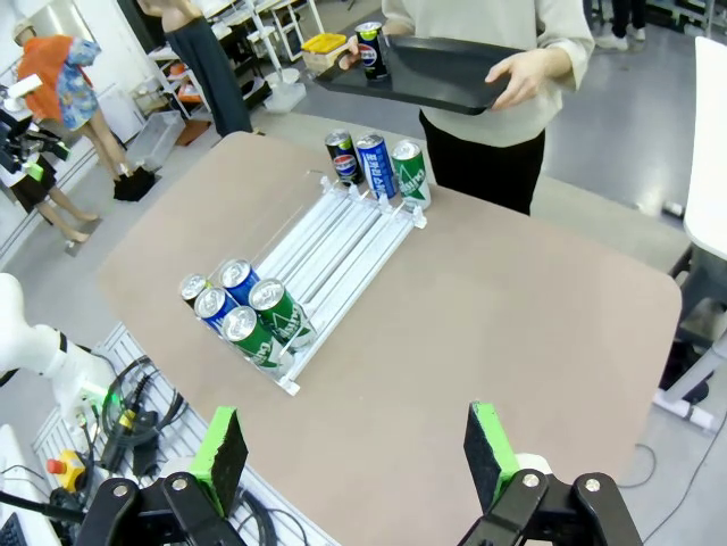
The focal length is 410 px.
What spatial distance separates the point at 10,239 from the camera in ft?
10.12

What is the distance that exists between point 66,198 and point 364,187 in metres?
2.85

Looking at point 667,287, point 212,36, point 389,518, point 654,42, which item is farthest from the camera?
point 654,42

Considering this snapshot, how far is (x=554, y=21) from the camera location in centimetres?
57.8

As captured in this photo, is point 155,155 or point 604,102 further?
point 155,155

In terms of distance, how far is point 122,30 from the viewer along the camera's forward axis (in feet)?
9.64

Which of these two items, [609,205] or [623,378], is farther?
[609,205]

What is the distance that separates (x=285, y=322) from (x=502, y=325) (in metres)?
0.31

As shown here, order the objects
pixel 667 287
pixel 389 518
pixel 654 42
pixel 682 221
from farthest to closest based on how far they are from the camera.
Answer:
pixel 654 42, pixel 682 221, pixel 667 287, pixel 389 518

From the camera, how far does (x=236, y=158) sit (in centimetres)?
103.3

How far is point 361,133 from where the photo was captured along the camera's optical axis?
2.44 m

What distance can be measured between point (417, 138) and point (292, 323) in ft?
6.49

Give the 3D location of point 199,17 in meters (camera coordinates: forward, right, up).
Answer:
(1.926, -0.960, 1.546)

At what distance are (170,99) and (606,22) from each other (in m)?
3.91

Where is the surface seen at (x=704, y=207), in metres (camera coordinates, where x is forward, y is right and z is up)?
(0.595, 0.659, 0.146)

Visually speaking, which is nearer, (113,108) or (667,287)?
(667,287)

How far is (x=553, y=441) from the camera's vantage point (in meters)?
0.47

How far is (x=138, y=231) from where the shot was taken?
98.3 cm

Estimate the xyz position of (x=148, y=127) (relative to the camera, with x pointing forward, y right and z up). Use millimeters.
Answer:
(3036, -1848, 1328)

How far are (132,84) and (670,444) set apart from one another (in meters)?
4.77

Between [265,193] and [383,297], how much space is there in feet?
1.36

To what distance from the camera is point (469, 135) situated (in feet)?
2.92

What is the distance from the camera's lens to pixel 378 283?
68.2 cm
